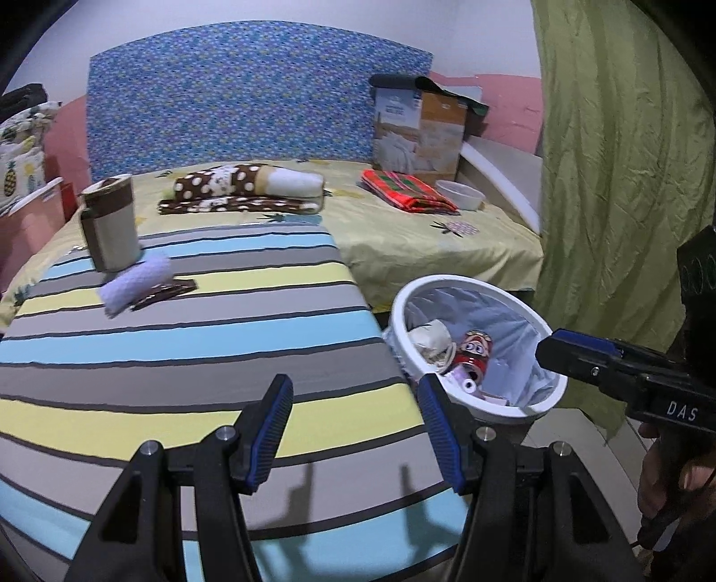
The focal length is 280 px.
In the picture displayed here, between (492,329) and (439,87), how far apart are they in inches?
43.17

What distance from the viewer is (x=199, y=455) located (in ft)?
0.203

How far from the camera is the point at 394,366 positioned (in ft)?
0.832

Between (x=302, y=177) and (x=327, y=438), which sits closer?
(x=327, y=438)

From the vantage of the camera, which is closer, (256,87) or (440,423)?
(440,423)

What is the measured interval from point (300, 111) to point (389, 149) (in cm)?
50.7

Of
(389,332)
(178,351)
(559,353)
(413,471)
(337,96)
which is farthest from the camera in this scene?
(337,96)

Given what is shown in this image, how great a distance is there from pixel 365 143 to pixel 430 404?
160.5cm

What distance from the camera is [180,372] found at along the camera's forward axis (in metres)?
0.207

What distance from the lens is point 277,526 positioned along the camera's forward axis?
0.128m

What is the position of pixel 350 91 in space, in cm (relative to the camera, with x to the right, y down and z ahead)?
(-2.1, -116.0, 113.4)

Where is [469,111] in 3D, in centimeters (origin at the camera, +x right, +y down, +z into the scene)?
(60.9, -103.9, 108.5)

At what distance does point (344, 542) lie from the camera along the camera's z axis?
0.127 metres

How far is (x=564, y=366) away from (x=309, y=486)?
0.173 meters

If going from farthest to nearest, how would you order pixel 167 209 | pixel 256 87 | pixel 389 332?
pixel 256 87
pixel 167 209
pixel 389 332

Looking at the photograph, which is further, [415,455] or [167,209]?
[167,209]

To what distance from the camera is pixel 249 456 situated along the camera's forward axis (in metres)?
0.068

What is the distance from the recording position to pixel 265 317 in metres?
0.280

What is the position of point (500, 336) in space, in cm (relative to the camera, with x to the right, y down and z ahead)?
(22.8, 4.4, 38.4)

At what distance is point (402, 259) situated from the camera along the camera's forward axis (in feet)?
2.170

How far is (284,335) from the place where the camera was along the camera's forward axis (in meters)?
0.264

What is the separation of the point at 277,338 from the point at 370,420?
0.118 m

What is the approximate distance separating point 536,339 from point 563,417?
81.8cm
